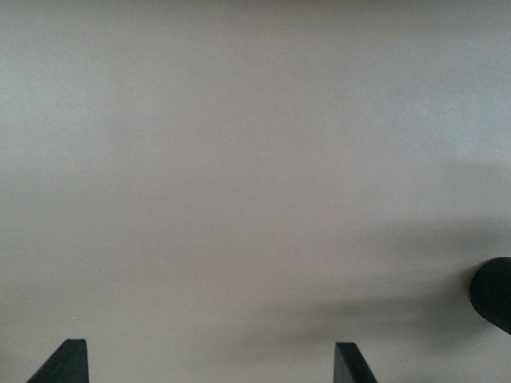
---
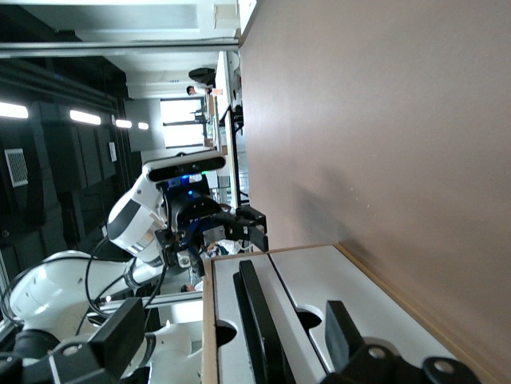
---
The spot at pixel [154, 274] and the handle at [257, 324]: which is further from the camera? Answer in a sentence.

The spot at pixel [154, 274] is the more distant one.

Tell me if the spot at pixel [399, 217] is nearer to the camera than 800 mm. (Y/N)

Y.

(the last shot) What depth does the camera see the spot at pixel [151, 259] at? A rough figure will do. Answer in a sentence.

Its depth is about 571 mm.

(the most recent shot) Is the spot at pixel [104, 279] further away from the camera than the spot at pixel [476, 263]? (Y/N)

Y.

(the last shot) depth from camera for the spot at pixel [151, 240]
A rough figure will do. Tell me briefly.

Close to 557 mm.

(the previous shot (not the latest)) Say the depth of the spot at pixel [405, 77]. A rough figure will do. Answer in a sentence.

I'd say 565 mm.

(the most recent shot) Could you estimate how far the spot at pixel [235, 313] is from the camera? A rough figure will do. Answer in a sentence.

Its depth is about 296 mm.

